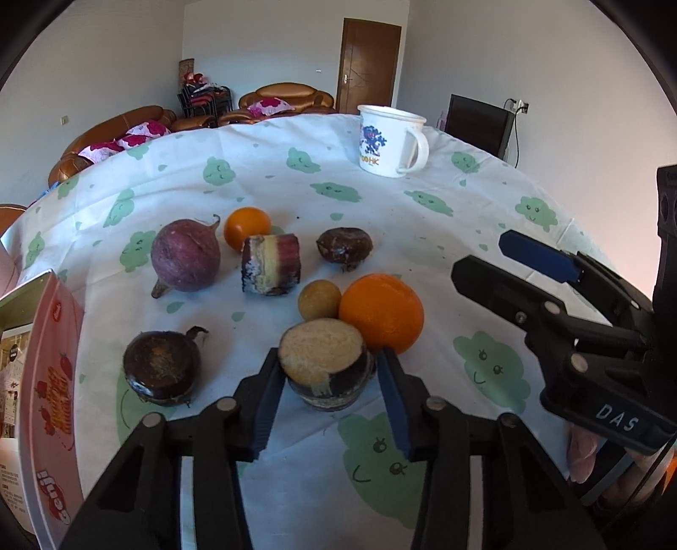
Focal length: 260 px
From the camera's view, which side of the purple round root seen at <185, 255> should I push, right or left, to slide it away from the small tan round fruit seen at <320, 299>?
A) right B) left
A
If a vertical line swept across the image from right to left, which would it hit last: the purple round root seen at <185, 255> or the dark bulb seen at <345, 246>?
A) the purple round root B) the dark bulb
A
